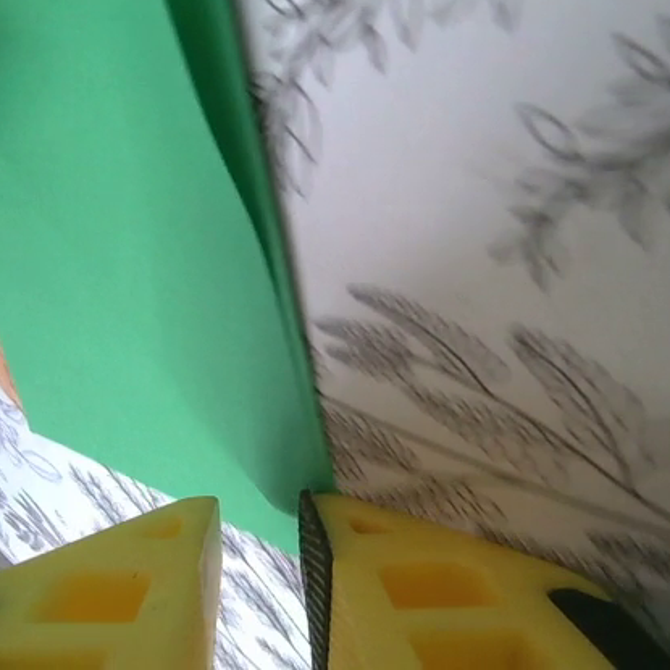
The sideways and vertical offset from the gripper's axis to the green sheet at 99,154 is 2.4 cm to the left and 5.0 cm up.
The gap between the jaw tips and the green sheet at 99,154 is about 5.9 cm.
